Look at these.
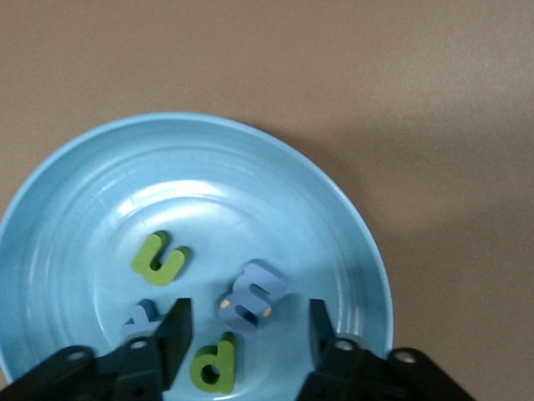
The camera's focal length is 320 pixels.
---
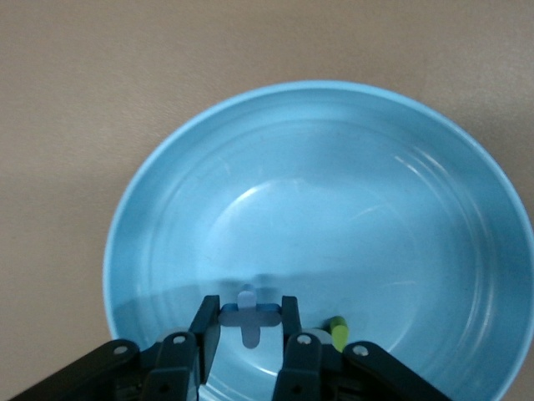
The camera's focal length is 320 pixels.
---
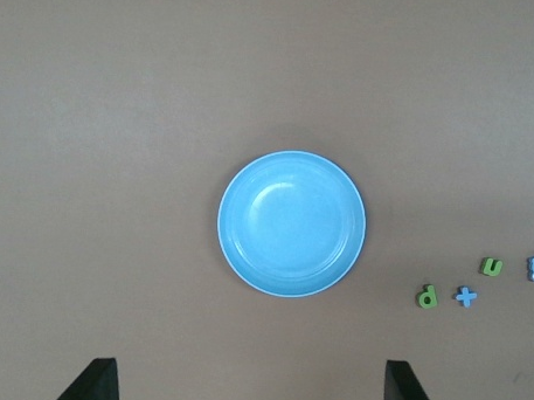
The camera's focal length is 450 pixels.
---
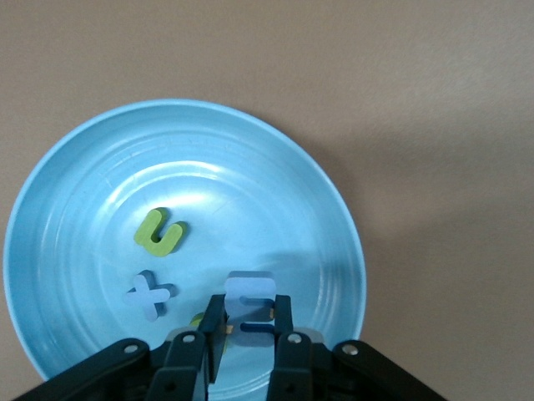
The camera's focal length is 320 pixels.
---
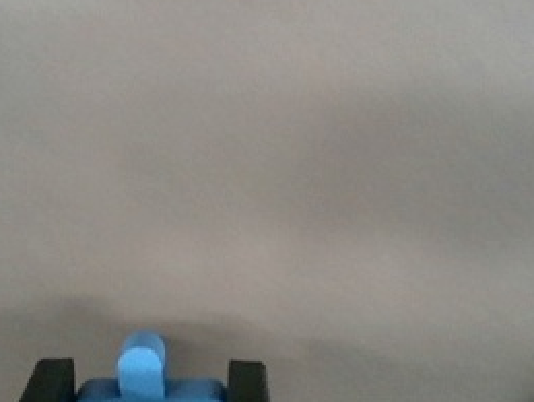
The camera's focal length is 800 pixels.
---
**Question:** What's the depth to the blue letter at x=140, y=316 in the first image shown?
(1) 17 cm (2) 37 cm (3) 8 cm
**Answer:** (1) 17 cm

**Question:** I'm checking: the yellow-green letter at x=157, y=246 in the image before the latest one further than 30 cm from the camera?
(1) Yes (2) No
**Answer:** (2) No

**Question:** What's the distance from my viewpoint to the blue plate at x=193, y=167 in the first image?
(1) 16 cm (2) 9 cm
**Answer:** (1) 16 cm

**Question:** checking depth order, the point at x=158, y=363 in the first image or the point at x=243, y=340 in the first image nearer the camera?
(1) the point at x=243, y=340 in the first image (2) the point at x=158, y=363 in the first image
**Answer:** (2) the point at x=158, y=363 in the first image

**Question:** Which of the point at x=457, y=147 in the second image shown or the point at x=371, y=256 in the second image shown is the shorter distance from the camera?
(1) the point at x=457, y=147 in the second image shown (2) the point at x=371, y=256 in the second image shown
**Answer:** (1) the point at x=457, y=147 in the second image shown

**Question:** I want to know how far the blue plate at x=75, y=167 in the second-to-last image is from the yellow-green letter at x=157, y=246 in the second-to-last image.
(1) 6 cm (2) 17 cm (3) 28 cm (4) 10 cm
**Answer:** (1) 6 cm

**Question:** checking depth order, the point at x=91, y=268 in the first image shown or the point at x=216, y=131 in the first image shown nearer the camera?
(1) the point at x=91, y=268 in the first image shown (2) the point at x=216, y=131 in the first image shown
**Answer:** (2) the point at x=216, y=131 in the first image shown

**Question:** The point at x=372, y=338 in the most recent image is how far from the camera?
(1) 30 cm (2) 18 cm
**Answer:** (2) 18 cm

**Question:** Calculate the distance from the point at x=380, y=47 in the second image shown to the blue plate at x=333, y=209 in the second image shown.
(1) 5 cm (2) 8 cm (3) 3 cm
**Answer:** (2) 8 cm

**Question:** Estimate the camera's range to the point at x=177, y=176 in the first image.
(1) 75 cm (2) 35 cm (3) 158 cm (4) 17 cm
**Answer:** (4) 17 cm

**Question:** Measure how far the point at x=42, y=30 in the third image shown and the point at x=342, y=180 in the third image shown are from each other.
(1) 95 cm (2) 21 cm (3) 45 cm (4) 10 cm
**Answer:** (3) 45 cm

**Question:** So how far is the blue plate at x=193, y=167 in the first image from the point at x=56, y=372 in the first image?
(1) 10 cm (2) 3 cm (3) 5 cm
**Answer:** (1) 10 cm

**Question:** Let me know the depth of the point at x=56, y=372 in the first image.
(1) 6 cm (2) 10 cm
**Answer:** (2) 10 cm

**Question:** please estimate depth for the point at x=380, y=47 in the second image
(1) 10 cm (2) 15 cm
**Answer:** (2) 15 cm

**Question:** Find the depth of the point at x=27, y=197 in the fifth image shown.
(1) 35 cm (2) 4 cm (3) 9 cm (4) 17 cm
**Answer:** (4) 17 cm

